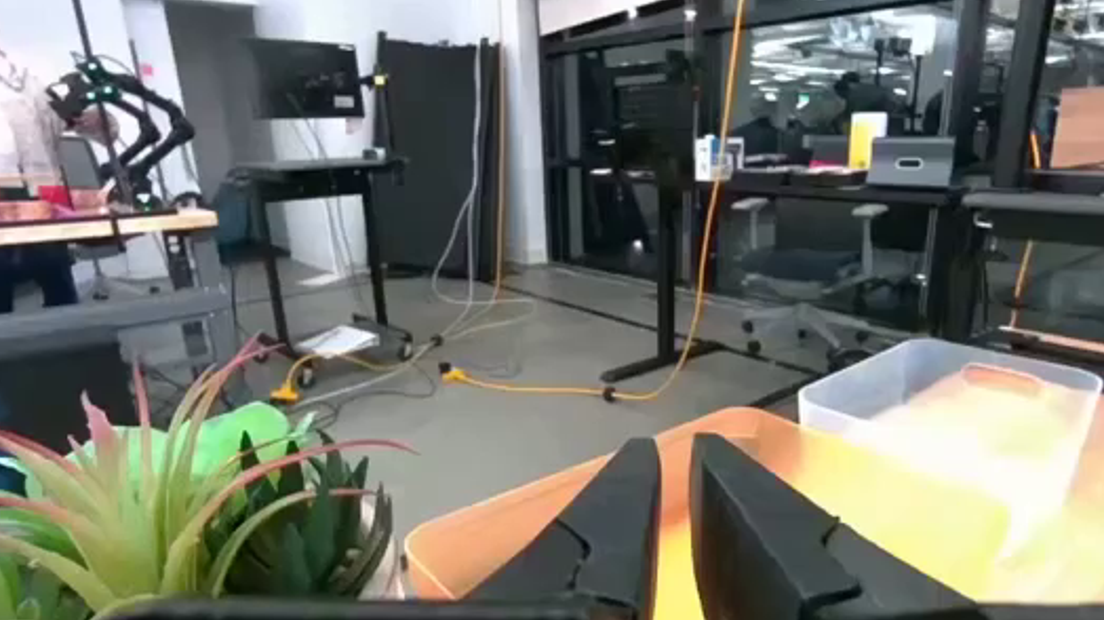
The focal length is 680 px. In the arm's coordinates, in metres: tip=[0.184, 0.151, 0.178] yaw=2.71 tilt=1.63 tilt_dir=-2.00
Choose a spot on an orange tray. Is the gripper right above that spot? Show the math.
Orange tray: pixel (923, 517)
Spot straight below the gripper: below the picture
Offset right in the picture ≈ 0.157 m
Offset up in the picture ≈ 0.229 m
Picture right, in the arm's axes = (cos(yaw), sin(yaw)) = (cos(2.71), sin(2.71)) = (-0.908, 0.418)
Picture up, in the arm's axes = (-sin(yaw), cos(yaw)) = (-0.418, -0.908)
Move = offset right × picture right + offset up × picture up = 0.157 × (-0.908, 0.418) + 0.229 × (-0.418, -0.908) = (-0.238, -0.142) m
Target = tip + move = (0.184, 0.151) + (-0.238, -0.142) = (-0.054, 0.009) m
Distance to move = √((-0.238)² + (-0.142)²) = 0.277 m
Lined up (within 0.02 m)? 0.277 ≥ 0.02, so no
